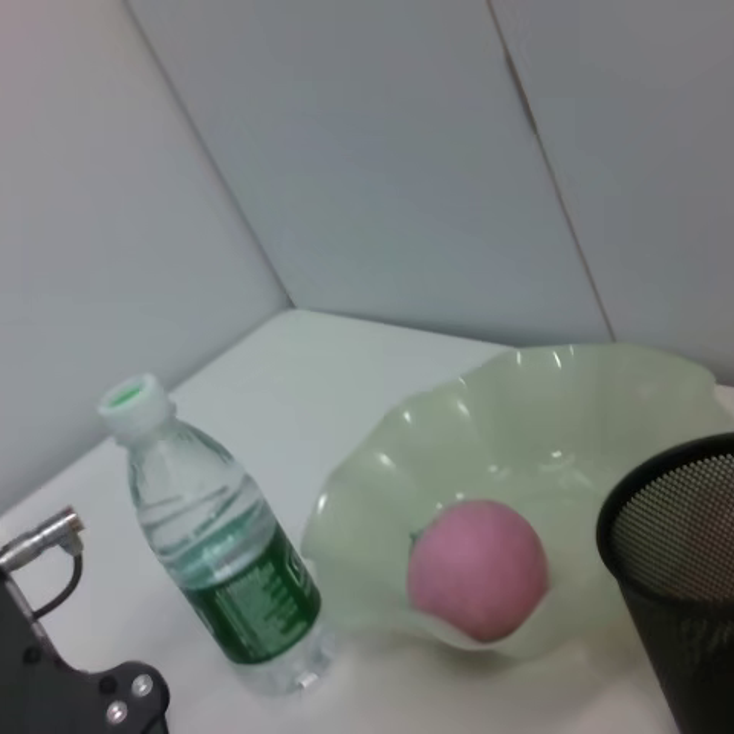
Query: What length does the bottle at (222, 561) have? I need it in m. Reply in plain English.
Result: At full length, the bottle at (222, 561) measures close to 0.182m.
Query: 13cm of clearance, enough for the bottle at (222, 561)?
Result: yes
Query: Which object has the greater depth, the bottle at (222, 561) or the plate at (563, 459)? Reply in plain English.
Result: In this photo, of the bottle at (222, 561) and the plate at (563, 459), the more distant one is the plate.
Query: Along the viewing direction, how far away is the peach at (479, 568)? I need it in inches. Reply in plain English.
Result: Measured from the camera, the peach at (479, 568) is 16.3in away.
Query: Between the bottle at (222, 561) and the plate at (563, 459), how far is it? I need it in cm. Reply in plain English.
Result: The distance separating the plate at (563, 459) and the bottle at (222, 561) is roughly 20.4cm.
